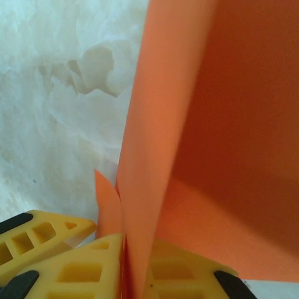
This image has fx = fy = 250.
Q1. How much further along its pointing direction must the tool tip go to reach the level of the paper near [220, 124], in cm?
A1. 2.1 centimetres

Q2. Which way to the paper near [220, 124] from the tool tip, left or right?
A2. right

